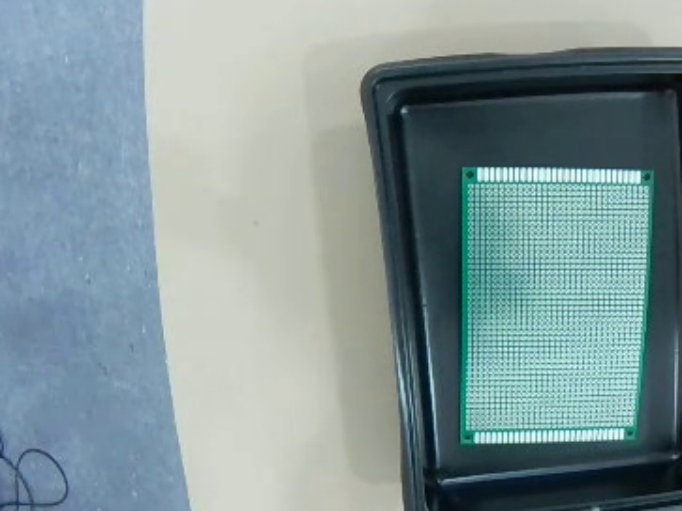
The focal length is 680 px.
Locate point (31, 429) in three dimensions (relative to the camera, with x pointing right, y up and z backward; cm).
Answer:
(-65.9, -34.8, -129.5)

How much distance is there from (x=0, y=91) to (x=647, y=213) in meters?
1.253

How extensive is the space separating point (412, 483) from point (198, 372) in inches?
4.19

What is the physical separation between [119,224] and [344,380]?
0.998 metres

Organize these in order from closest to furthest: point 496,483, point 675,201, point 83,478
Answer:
point 675,201
point 496,483
point 83,478

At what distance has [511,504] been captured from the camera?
268 mm

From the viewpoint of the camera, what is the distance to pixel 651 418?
27.2 cm

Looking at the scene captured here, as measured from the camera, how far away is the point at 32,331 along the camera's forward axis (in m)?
1.254

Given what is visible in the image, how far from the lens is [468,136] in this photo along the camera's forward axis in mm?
262

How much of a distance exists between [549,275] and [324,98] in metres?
0.116

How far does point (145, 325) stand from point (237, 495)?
0.964 meters

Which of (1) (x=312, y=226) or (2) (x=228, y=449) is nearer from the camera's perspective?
(1) (x=312, y=226)

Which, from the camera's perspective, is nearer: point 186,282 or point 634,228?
point 634,228

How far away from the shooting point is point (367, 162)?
27.2 centimetres

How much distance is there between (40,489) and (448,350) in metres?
1.337

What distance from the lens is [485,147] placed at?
0.861 ft

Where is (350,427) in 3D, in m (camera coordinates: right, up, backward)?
(0.004, -0.075, -0.291)

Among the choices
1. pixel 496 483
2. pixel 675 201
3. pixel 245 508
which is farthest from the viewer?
pixel 245 508

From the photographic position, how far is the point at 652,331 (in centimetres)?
26.6

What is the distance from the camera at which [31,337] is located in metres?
1.257

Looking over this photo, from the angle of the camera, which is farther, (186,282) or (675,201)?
(186,282)

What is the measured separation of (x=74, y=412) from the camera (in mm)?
1270

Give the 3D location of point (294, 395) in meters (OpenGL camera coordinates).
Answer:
(-0.021, -0.061, -0.292)
